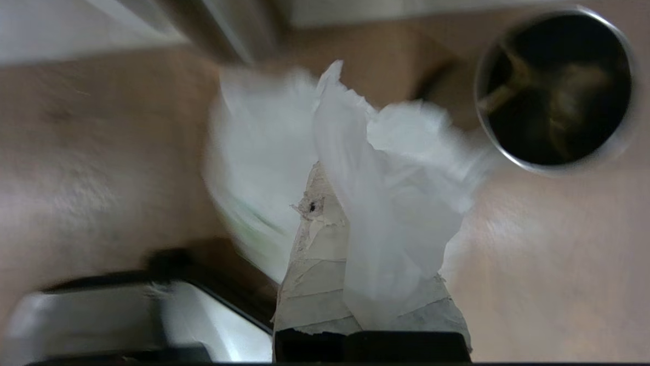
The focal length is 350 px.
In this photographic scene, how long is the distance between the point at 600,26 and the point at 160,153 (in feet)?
2.493

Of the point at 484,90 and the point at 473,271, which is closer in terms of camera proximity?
the point at 484,90

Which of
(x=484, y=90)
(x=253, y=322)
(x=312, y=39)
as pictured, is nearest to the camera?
(x=484, y=90)

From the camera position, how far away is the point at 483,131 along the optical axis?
445 mm

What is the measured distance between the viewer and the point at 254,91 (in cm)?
72.6

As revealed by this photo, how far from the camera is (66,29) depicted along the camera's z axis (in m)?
0.721

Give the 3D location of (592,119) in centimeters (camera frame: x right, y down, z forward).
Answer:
(36.1, -8.6, 47.6)

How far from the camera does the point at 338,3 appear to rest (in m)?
0.719

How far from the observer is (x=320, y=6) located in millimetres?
719

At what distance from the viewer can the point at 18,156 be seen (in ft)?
2.410

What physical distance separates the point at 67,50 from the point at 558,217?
1.104 m

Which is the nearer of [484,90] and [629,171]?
[484,90]

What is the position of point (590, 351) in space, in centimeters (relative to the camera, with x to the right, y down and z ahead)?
(59.4, 37.6, 78.5)

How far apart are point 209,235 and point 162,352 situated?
0.270m

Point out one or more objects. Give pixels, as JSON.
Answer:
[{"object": "white trash bag", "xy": [385, 205]}]

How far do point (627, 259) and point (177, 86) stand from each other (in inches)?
40.84

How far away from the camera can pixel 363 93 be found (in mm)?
731

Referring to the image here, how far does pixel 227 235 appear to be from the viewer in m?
0.745
